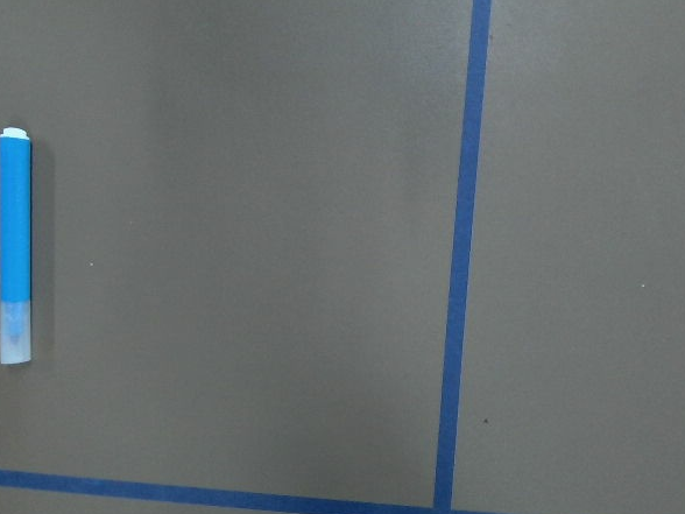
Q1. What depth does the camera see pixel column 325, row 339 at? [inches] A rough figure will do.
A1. 12in.

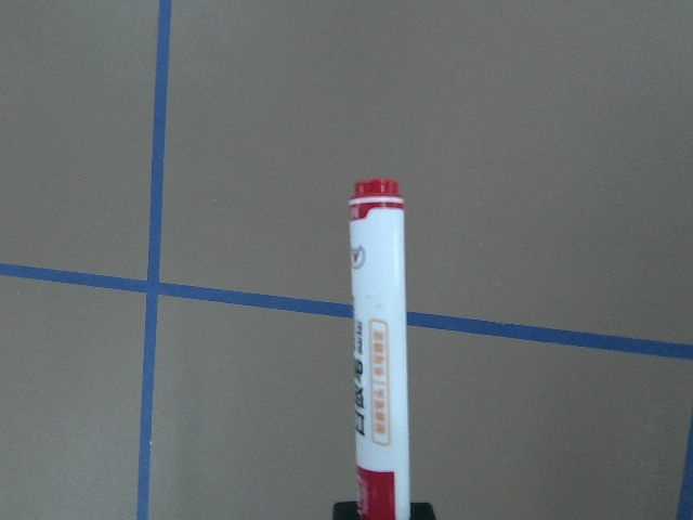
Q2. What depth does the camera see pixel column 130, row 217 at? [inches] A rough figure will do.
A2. 16in.

